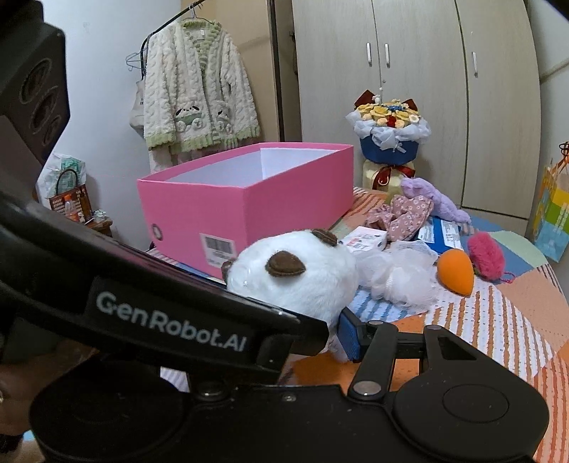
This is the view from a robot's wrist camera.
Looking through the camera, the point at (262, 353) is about 7.4cm away.
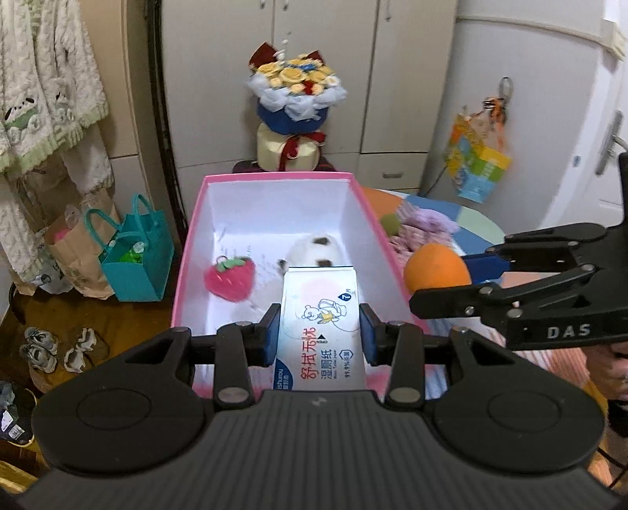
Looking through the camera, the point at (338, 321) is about 13.6cm away.
